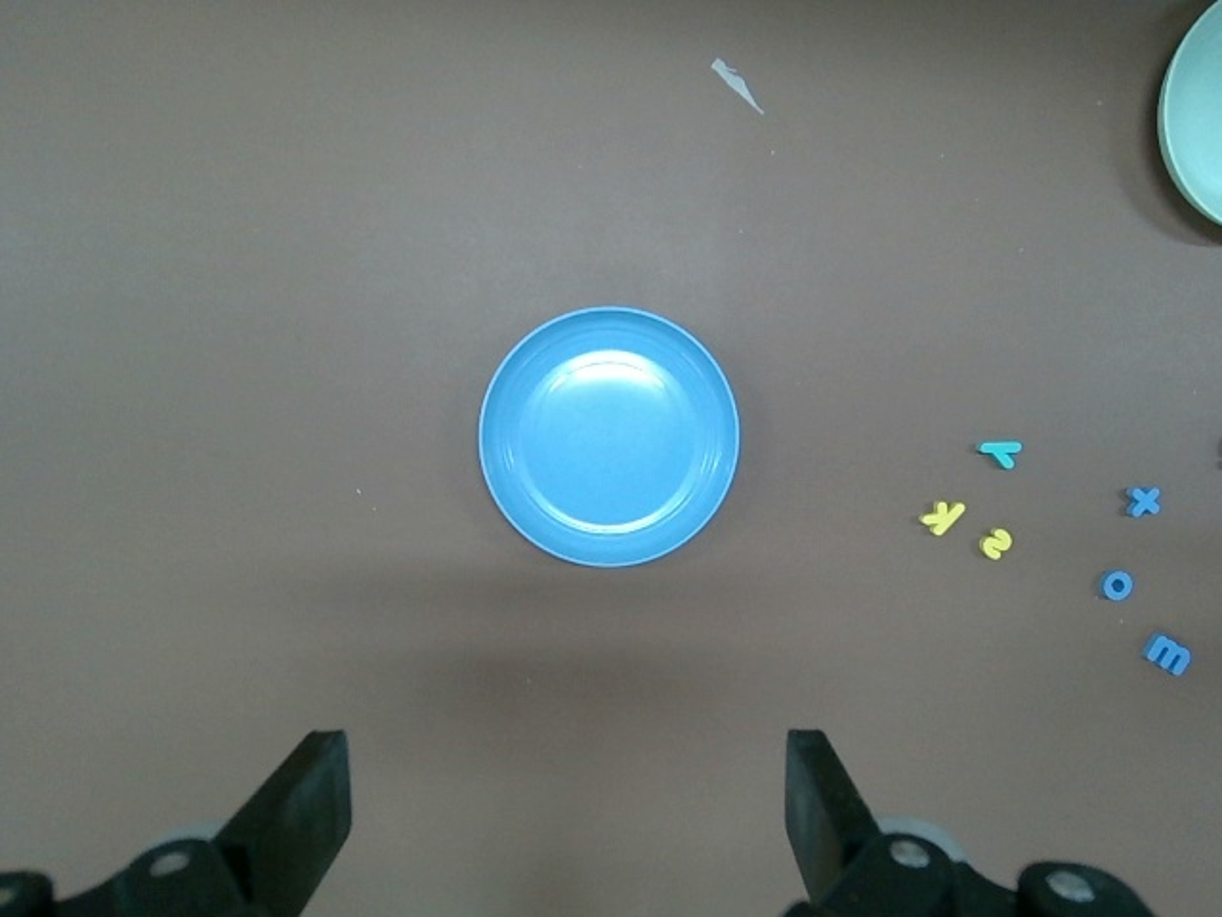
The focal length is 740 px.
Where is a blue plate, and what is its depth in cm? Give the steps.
Pixel: (608, 421)
Edges: (609, 308), (609, 566)
Size in the image = 566 − 308 = 258 px
Actual size ≈ 19.7 cm
Depth = focal length × actual size ÷ size in the image = 740 × 19.7 ÷ 258 = 56.5 cm
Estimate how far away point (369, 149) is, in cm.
55.6
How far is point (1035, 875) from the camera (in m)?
0.098
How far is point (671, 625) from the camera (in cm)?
60.3
